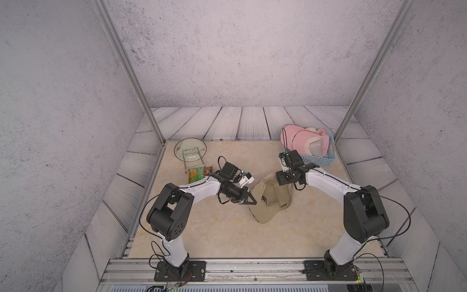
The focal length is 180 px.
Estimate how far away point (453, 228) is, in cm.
58.3
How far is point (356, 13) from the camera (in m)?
0.746
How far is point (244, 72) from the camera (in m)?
0.931
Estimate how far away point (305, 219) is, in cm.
89.2
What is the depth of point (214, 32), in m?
0.801
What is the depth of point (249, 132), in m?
1.222
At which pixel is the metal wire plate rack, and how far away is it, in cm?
(186, 168), 105.9 cm
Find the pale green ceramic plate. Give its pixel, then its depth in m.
(190, 149), 1.011 m
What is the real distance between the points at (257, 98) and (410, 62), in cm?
65.4
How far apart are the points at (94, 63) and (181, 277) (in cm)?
85.6
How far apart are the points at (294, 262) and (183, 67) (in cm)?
103.1
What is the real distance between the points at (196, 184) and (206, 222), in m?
0.374
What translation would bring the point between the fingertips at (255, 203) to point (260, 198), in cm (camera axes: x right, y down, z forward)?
2.3, -1.4, 3.0
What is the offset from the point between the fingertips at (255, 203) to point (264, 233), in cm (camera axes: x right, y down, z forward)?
3.9, 14.4, 1.6
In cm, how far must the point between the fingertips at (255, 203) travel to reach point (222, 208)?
19.3
